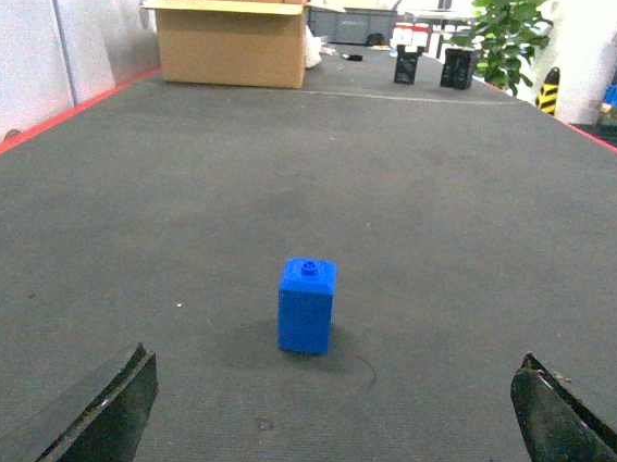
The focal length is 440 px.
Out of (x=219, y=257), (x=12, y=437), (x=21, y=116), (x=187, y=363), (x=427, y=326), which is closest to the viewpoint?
(x=12, y=437)

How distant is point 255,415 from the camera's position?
1.055ft

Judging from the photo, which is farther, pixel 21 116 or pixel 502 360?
pixel 21 116

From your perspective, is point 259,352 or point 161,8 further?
point 161,8

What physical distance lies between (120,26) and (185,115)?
0.55 m

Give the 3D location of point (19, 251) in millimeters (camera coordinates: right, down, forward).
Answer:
(-338, 24, 504)

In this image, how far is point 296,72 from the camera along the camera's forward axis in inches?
55.41

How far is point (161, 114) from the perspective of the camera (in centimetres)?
107.6

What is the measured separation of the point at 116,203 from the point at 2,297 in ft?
0.75

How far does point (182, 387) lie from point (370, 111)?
1.03 meters

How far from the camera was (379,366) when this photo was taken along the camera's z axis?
371 mm

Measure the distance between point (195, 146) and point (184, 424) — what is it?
657 mm

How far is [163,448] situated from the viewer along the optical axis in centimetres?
29.4

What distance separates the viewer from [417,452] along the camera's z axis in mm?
302

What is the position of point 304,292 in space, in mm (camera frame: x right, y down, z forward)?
(-4, 50, 349)

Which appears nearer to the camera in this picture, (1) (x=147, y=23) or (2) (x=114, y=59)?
(2) (x=114, y=59)

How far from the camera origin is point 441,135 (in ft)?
3.42

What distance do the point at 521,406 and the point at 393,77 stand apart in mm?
1790

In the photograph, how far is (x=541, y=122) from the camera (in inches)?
47.08

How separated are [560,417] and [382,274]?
41.5 cm

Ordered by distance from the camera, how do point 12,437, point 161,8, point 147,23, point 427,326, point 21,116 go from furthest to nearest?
point 147,23 > point 161,8 > point 21,116 > point 427,326 > point 12,437

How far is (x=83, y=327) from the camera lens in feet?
1.29

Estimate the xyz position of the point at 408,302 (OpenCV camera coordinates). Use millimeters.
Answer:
(103, 75, 453)
